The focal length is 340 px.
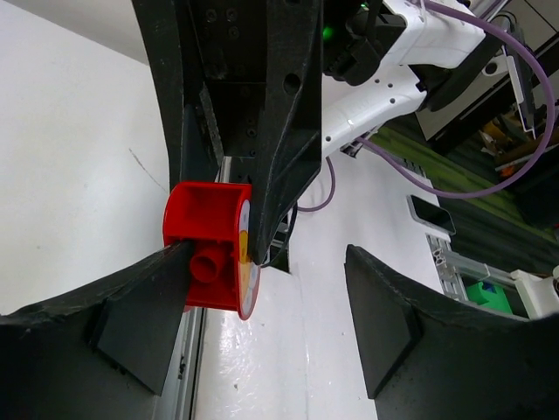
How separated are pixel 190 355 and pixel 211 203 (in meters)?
0.322

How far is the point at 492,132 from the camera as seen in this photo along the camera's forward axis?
453.9 centimetres

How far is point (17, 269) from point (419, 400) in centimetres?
42.1

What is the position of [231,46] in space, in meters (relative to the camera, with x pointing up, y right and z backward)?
(0.081, -0.024, -0.166)

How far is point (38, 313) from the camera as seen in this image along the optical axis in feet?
0.232

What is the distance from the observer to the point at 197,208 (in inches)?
5.95

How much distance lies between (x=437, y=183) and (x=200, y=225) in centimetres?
343.6

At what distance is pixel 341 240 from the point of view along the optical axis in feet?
2.135

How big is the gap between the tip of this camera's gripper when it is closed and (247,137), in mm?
83

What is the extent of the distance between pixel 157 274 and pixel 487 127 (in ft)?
17.720

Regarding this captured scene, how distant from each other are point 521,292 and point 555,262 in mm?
3738

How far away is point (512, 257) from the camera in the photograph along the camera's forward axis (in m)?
3.205

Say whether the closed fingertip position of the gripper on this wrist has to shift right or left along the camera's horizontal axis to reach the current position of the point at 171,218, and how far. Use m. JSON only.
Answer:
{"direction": "left", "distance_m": 0.039}

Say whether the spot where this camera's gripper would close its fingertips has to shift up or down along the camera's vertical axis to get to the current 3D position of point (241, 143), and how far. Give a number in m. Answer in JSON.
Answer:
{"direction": "up", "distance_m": 0.059}

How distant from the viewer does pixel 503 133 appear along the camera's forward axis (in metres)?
4.478

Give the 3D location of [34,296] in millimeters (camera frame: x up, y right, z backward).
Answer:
(-87, -256, -355)

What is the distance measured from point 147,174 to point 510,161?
15.925 ft

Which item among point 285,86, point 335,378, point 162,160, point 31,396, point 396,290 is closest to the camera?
point 31,396

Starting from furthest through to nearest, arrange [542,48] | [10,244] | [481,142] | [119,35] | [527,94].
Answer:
1. [481,142]
2. [542,48]
3. [119,35]
4. [527,94]
5. [10,244]

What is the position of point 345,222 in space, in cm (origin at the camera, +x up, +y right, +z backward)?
(-1.9, 13.1, -68.5)

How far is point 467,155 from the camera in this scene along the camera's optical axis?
4.076 m

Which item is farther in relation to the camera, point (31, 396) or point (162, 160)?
point (162, 160)

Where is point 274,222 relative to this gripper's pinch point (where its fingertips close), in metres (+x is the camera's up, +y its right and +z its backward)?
(0.012, 0.004, -0.022)

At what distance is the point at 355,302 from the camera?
12.7 centimetres

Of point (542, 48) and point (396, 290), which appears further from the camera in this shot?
point (542, 48)

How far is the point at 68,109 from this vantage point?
1.624 feet

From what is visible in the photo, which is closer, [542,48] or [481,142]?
[542,48]
